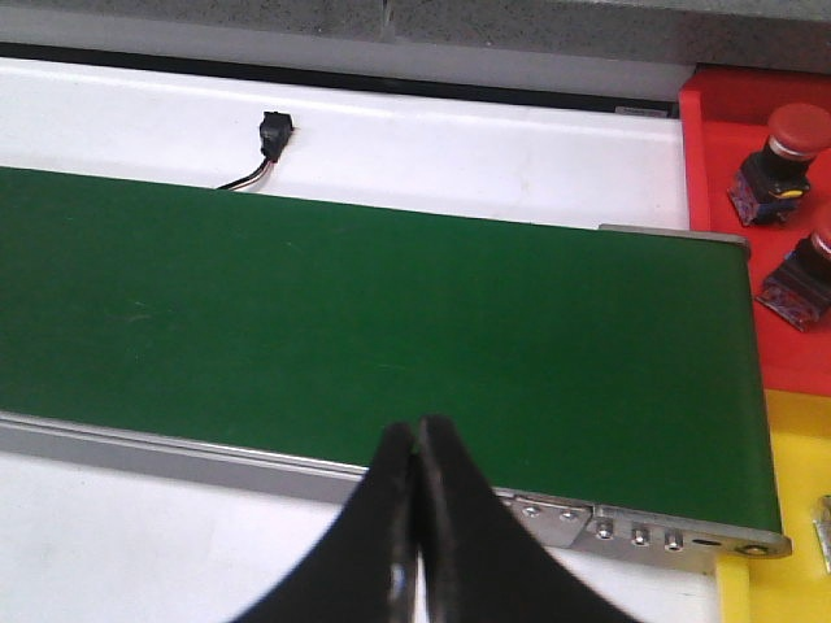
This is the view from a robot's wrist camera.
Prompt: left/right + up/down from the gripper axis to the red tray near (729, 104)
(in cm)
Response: Right 22.2 cm; up 3.8 cm

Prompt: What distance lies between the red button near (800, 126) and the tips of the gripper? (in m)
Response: 0.358 m

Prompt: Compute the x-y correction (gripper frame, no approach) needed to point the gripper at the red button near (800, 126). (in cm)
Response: Right 21.7 cm; up 3.3 cm

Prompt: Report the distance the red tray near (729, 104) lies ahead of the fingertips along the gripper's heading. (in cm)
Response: 38.6 cm

